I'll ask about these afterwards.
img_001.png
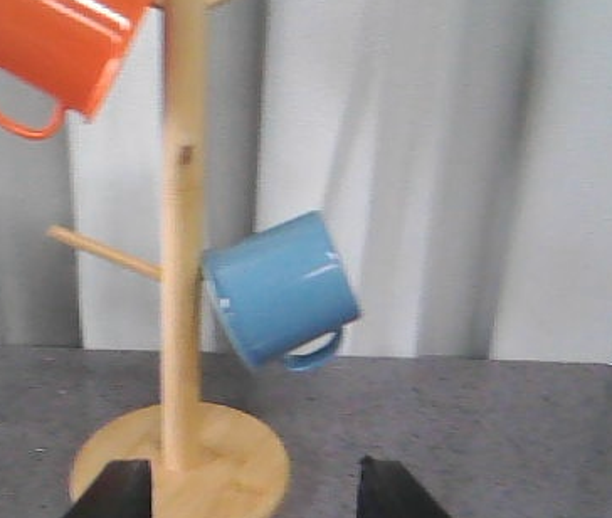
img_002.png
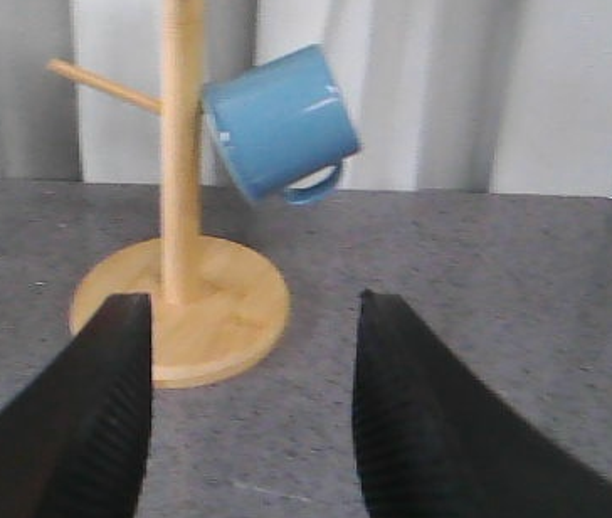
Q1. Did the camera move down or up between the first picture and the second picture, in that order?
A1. down

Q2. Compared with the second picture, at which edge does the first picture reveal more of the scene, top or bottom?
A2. top

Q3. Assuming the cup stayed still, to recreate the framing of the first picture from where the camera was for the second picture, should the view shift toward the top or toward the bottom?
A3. toward the top

